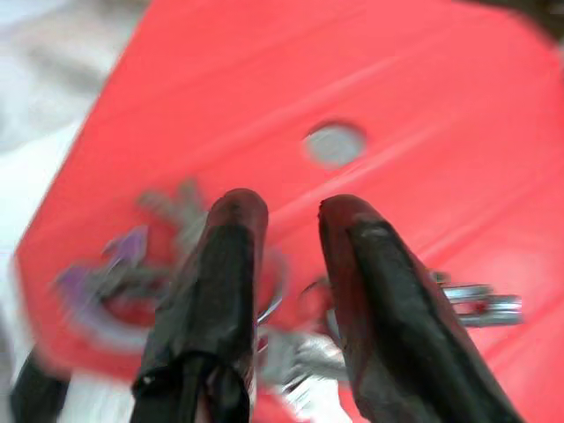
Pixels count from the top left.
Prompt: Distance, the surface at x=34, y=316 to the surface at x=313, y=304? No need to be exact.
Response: about 5 inches

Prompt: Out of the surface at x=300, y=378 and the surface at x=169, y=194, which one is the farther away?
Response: the surface at x=169, y=194

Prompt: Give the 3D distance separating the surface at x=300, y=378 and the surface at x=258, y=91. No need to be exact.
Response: about 6 inches

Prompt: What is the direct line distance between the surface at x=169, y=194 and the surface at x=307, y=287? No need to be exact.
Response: about 3 inches

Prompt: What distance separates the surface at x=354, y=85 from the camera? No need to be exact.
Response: about 8 inches

